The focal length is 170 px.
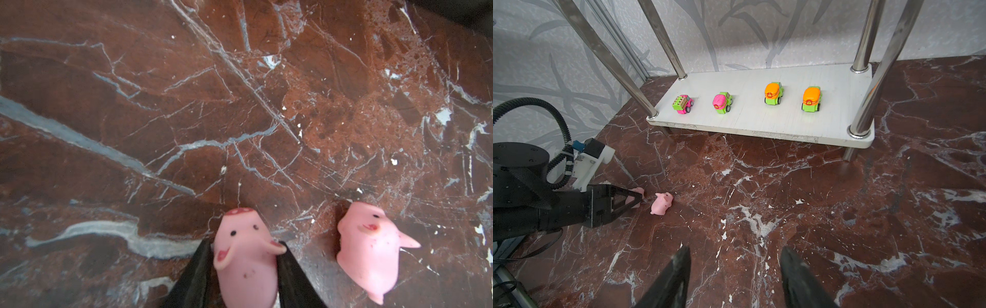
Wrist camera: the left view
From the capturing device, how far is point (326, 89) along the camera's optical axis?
133 mm

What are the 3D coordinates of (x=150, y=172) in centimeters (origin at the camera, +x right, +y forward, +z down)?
(-5.4, 9.7, 1.0)

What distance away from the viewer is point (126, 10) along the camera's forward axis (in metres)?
0.104

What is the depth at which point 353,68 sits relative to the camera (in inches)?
5.58

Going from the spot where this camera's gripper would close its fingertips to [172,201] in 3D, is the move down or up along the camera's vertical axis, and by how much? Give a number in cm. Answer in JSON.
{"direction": "up", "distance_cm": 2.5}

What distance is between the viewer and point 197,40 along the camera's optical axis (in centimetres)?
11.3

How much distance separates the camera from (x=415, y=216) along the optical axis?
0.139 m

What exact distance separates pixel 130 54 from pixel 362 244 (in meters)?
0.171

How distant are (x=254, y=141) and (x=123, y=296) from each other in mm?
105

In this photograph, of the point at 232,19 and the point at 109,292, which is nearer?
the point at 109,292

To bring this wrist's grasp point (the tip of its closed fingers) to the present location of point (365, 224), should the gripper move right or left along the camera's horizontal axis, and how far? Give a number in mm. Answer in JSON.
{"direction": "right", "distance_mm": 72}

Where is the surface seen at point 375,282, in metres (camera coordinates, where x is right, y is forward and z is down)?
(0.072, 0.096, 0.067)

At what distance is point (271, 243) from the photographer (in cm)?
8.5

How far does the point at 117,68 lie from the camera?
3.92 inches

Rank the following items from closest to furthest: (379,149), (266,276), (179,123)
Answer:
(266,276) → (179,123) → (379,149)

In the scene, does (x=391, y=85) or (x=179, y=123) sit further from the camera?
(x=391, y=85)

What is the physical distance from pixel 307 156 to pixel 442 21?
8.30 inches

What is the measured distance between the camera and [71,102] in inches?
3.63

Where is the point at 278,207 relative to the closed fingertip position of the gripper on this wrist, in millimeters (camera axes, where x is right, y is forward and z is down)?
(22, 19, -18)

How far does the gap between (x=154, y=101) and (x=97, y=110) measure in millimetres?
30

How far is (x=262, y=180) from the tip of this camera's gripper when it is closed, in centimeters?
4.1

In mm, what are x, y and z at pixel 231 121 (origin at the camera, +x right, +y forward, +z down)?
(-9, 112, -19)

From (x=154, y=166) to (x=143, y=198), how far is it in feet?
0.058

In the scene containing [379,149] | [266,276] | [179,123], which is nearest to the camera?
[266,276]

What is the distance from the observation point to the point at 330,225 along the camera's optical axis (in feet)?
0.393

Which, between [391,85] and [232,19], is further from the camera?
[391,85]
